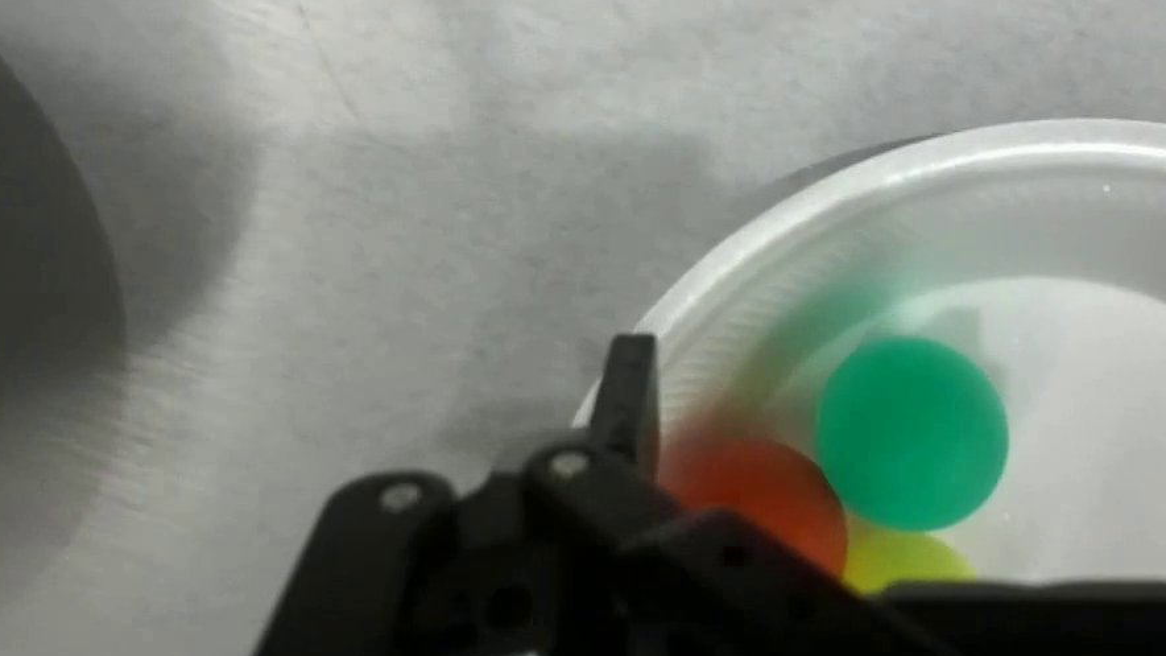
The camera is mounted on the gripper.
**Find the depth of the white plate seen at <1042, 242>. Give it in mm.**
205 millimeters.

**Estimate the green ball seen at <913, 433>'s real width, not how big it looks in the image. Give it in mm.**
My estimate is 39 millimeters.

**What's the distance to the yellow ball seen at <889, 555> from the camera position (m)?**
Its depth is about 0.211 meters.

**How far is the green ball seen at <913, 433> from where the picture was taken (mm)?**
197 millimeters.

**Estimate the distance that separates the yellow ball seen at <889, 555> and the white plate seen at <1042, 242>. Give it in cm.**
~7.5 centimeters

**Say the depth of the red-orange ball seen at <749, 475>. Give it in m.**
0.196 meters from the camera.

